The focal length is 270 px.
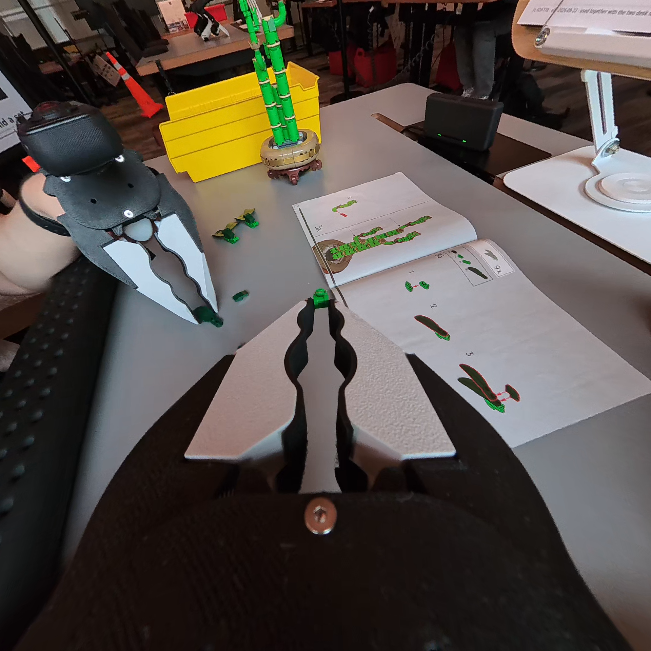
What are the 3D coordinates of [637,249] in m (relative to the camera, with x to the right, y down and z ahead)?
(0.295, -0.072, 0.257)

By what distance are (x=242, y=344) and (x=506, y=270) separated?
269mm

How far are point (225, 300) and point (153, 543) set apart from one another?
0.937 feet

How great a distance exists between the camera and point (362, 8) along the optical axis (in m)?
2.657

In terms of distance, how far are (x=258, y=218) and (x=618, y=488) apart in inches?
17.81

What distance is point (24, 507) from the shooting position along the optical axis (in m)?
0.184

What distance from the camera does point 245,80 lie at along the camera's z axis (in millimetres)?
591

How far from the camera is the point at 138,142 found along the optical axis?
3.320 m

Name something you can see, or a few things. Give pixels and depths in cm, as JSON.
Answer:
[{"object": "yellow bin", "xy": [218, 123], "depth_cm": 46.9}, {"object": "white stand", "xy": [598, 190], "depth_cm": 31.3}, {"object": "black box", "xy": [463, 119], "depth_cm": 42.2}, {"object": "green bamboo model", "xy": [278, 105], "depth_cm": 41.0}, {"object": "open instruction booklet", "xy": [493, 334], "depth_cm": 23.1}]

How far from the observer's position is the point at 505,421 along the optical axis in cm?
19.0

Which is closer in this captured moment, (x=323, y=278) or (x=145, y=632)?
(x=145, y=632)

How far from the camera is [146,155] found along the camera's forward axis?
2.937 metres

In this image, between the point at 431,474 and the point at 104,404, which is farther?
the point at 104,404

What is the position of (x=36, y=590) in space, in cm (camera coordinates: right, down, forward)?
(-17.0, 15.6, 16.0)

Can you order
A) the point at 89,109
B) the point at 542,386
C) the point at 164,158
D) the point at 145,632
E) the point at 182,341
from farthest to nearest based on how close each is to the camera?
the point at 164,158
the point at 182,341
the point at 542,386
the point at 89,109
the point at 145,632

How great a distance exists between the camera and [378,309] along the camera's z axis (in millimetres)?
264

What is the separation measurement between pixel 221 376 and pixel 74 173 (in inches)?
6.55

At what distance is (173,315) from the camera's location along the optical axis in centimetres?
31.0
